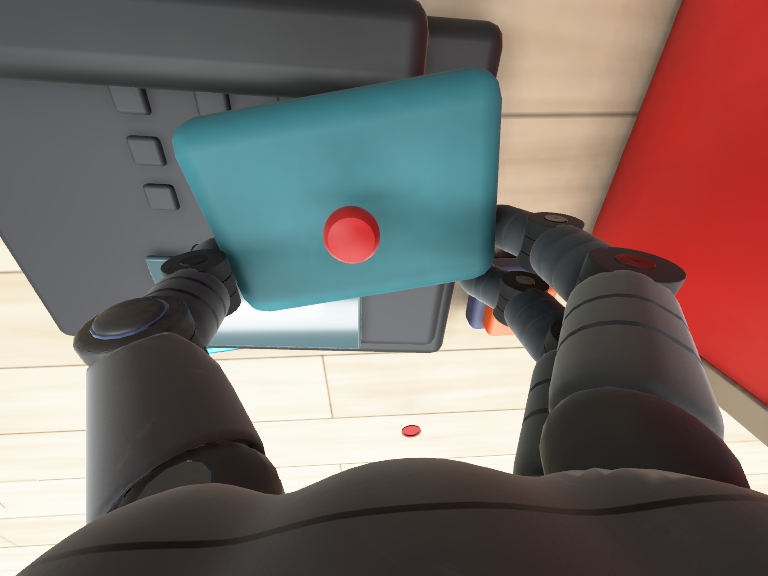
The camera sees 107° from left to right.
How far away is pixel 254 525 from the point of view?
32mm

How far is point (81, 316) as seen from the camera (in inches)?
10.11

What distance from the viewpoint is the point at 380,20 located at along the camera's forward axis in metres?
0.148

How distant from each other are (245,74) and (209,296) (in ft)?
0.438

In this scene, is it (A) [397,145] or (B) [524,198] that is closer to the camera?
(A) [397,145]

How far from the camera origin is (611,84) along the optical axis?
0.245 meters

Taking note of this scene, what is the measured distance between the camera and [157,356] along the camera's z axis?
0.229 ft

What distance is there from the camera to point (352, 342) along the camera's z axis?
10.60 inches

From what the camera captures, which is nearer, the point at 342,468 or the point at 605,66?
the point at 605,66

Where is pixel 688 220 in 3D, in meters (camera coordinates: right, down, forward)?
(0.229, -0.051, 0.215)

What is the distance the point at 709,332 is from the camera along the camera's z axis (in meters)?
0.204

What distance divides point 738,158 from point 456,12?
21.6 centimetres

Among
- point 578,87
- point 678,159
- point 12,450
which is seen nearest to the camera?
point 678,159

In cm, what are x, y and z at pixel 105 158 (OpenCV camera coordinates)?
(-18.9, -8.8, 19.4)

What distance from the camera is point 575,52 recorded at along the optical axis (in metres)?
0.232

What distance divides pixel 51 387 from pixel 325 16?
0.574 metres

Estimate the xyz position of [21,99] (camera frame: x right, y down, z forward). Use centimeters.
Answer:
(-22.3, -11.6, 17.7)

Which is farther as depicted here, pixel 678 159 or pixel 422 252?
pixel 678 159

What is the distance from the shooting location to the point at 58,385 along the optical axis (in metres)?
0.398

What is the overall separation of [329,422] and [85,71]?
46.9 cm

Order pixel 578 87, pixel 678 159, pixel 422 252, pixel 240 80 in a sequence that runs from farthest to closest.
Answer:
pixel 578 87
pixel 678 159
pixel 240 80
pixel 422 252

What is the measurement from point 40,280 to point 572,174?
485 millimetres

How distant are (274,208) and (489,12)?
0.238 meters
